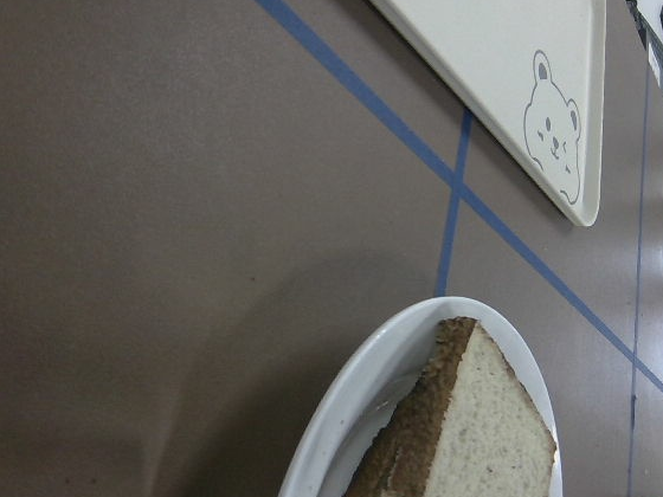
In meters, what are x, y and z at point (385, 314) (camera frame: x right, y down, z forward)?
(0.025, 0.030, 0.251)

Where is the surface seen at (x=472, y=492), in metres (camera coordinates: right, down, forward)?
(0.053, 0.091, 0.202)

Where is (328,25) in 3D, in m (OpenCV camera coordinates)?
(-0.001, -0.094, 0.234)

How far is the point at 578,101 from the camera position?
0.452 meters

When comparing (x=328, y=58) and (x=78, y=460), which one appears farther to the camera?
(x=328, y=58)

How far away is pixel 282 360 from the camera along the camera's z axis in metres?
0.204

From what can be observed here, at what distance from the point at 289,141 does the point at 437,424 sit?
118mm

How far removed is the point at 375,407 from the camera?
0.188 m

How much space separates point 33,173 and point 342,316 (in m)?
0.127

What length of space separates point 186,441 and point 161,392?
19 millimetres

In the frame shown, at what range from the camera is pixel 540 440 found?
24.6cm

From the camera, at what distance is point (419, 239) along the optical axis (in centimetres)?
27.4

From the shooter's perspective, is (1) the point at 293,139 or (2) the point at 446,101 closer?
(1) the point at 293,139

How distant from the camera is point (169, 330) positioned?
0.171 metres

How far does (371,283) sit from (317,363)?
4.7 centimetres

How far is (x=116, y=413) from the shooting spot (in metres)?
0.157

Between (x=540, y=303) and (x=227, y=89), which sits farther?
(x=540, y=303)

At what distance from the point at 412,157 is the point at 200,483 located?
17.7 cm

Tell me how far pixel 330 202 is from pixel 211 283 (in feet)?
0.222

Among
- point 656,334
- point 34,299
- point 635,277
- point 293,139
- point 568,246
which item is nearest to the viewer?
point 34,299

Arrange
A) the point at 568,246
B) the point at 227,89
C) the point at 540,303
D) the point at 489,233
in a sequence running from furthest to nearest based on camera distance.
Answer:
the point at 568,246 > the point at 540,303 > the point at 489,233 > the point at 227,89

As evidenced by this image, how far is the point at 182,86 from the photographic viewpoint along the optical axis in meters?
0.181

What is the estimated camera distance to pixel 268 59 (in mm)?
209
